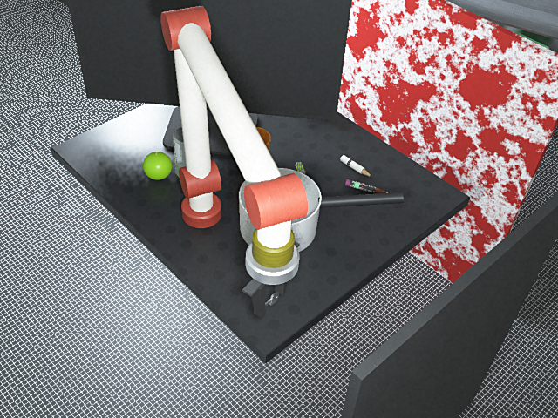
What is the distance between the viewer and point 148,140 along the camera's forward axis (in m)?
1.605

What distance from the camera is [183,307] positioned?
2088 millimetres

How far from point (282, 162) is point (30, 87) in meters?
1.756

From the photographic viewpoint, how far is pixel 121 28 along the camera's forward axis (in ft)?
4.759

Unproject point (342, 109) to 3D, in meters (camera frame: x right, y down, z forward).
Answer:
(0.212, -0.335, 2.205)

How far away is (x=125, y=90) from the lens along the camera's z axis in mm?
1569

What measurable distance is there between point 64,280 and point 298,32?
1.206 m

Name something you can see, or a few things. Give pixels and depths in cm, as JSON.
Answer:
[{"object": "marker", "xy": [364, 186], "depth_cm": 150.3}]

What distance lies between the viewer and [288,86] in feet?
4.979

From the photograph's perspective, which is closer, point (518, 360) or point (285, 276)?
point (285, 276)

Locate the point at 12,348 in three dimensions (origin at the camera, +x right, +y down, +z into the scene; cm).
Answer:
(-79.3, 41.7, 195.7)

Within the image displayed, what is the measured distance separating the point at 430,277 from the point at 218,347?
2.481 ft

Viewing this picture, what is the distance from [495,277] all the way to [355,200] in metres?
0.313

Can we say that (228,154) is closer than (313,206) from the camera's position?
No

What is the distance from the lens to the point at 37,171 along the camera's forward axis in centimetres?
250.2

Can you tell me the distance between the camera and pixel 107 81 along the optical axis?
155.6 centimetres

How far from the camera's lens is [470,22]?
167.4 centimetres

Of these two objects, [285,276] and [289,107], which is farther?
[289,107]
